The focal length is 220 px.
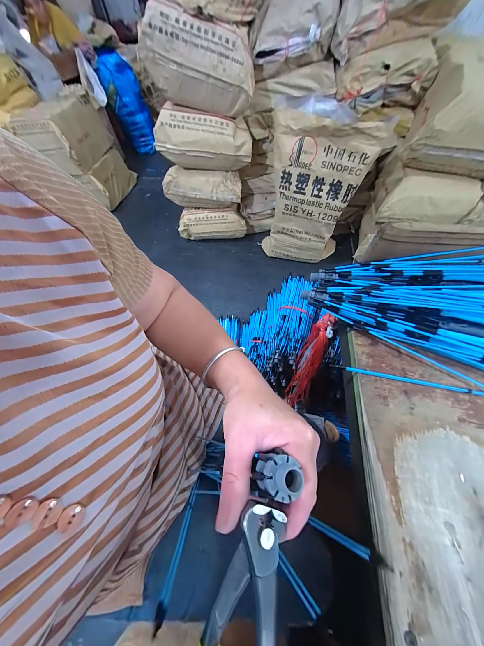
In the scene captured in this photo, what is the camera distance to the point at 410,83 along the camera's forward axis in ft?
3.214

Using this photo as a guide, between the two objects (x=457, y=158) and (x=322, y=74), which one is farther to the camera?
(x=322, y=74)

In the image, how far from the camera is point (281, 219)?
4.254 feet

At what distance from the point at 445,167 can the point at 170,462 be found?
60.23 inches

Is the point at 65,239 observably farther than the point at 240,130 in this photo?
No

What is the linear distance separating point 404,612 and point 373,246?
359mm

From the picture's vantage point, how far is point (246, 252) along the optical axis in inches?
63.80

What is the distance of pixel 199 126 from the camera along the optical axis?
3.947ft

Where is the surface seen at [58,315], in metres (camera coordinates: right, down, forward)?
(-0.115, -0.005, 0.136)

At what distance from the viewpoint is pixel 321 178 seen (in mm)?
1046

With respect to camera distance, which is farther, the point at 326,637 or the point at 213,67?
the point at 213,67

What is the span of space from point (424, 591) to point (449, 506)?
67 mm

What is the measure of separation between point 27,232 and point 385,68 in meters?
1.577

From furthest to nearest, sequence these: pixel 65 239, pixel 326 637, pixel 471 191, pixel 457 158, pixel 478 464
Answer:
1. pixel 471 191
2. pixel 457 158
3. pixel 326 637
4. pixel 478 464
5. pixel 65 239

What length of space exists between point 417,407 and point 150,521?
30.8 centimetres

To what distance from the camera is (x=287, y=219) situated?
50.10 inches

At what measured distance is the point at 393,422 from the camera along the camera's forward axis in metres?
0.233

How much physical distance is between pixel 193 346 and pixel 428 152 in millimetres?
1354

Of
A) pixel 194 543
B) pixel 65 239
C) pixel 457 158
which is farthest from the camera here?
pixel 457 158

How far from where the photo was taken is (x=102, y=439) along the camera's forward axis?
142 mm

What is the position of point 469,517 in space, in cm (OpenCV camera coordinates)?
(20.0, 17.0, 19.1)

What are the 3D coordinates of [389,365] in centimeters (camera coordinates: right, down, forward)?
(18.2, 5.2, 26.7)

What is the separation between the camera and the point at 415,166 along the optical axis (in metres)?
1.035
